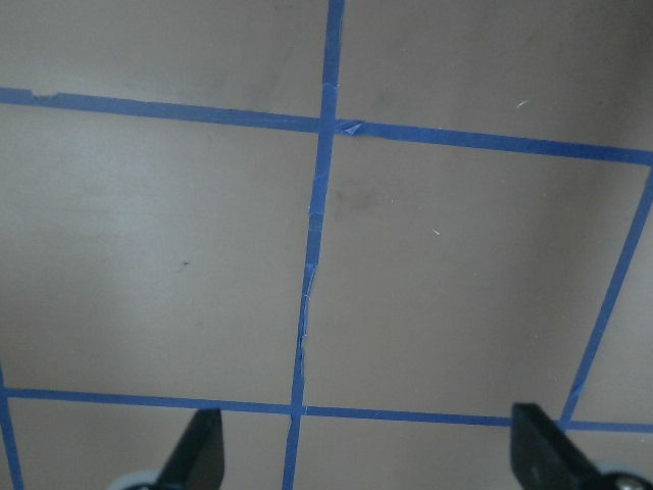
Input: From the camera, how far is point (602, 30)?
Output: 29.7 centimeters
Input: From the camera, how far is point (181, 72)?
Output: 29.8 centimeters
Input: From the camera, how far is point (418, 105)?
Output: 31.1 centimeters
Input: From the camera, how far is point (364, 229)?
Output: 34.3 centimeters
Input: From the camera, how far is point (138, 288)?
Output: 35.4 centimeters
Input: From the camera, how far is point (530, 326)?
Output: 37.9 centimeters
